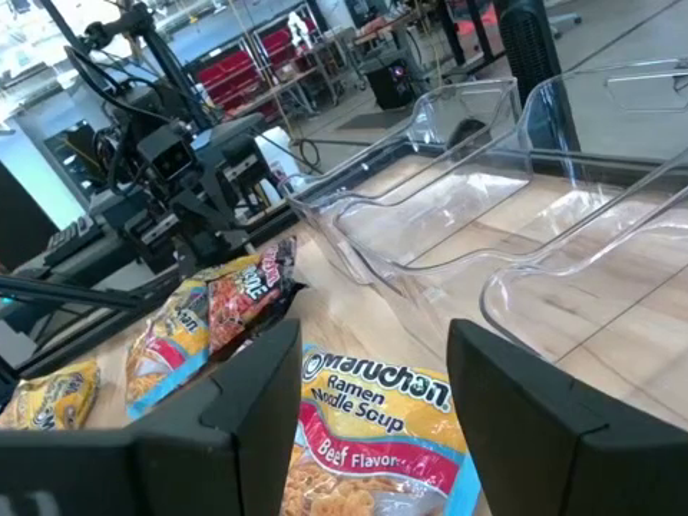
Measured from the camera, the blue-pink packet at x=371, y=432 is 224 mm away.
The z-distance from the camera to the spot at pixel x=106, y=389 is 581 mm.
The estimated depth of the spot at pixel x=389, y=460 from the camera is 215 mm.
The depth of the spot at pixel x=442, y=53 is 4436 mm.
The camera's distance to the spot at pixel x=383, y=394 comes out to 234 mm.
